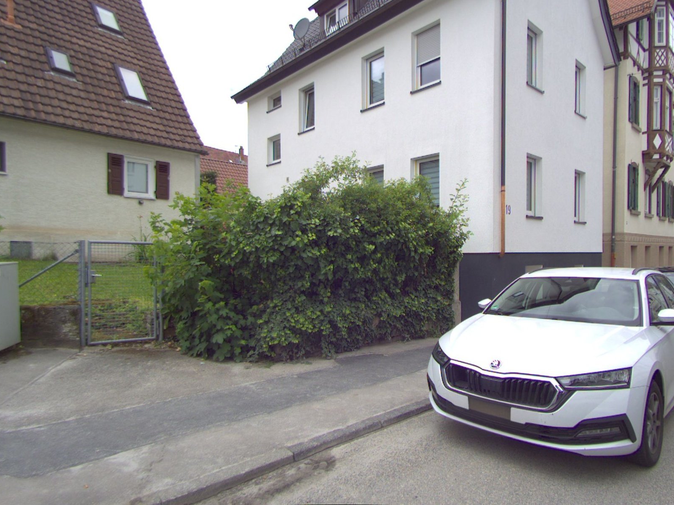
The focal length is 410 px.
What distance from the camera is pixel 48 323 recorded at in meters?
5.71

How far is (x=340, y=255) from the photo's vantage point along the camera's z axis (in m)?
6.28

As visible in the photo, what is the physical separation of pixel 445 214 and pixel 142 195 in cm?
926

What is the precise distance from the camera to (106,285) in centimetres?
835

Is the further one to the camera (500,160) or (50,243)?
(50,243)

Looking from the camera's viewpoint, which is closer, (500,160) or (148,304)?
(148,304)

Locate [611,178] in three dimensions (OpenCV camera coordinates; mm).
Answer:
(10445, -2715, 15653)

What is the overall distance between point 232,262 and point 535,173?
8.10 metres

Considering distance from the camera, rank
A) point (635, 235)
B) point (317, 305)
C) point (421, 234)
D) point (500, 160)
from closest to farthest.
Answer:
1. point (317, 305)
2. point (421, 234)
3. point (500, 160)
4. point (635, 235)

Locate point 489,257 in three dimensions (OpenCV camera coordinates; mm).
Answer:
(3221, 100, 8738)

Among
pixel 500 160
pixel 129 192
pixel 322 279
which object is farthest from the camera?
pixel 129 192

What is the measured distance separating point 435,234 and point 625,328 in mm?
4409

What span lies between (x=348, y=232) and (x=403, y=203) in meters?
1.48

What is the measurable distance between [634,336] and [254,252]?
420 cm

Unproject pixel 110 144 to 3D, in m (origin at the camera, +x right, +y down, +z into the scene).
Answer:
(-6.47, -2.98, 11.96)

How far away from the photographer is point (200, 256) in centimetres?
625

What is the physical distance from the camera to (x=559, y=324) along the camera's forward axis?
11.7 ft

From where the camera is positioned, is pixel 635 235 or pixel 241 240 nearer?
pixel 241 240

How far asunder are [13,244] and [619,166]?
19.5 meters

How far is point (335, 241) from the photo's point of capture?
6.09 metres

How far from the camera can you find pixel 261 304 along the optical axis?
603 cm

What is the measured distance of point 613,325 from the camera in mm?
3481

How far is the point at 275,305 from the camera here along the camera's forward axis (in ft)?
18.9
